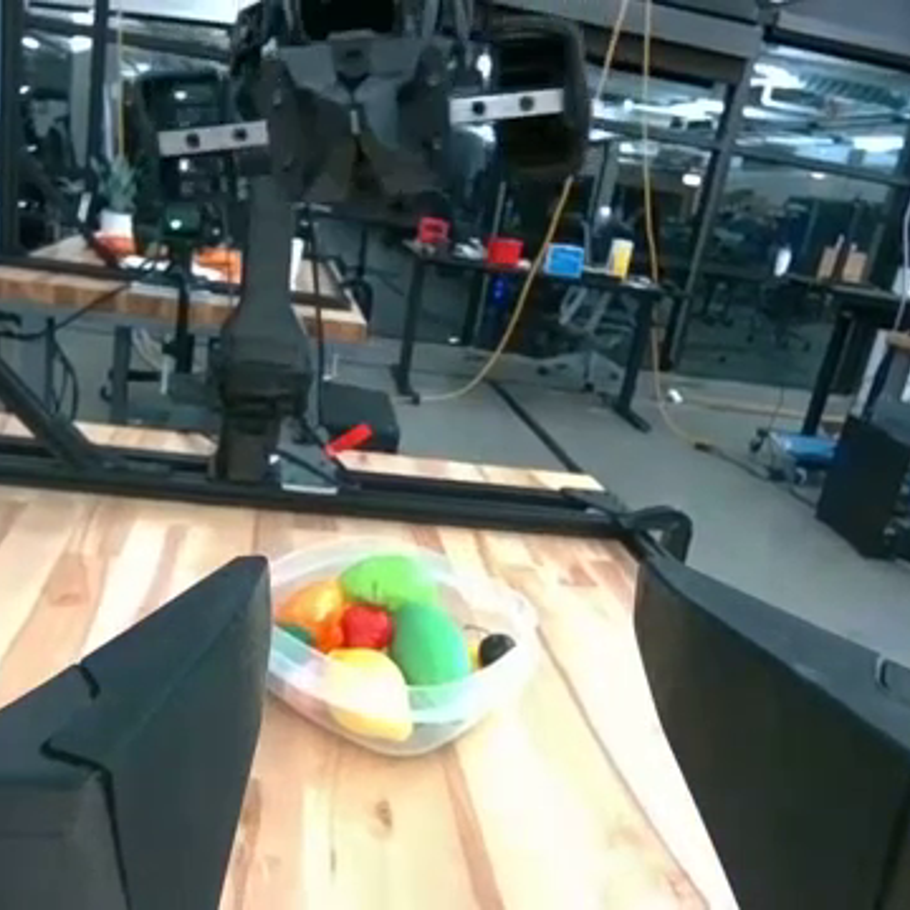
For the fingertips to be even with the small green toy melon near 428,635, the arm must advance 312 mm.
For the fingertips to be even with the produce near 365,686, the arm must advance 269 mm.
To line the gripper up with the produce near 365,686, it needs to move 30 mm left.
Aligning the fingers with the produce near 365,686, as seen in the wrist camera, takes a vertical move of 214 mm down.
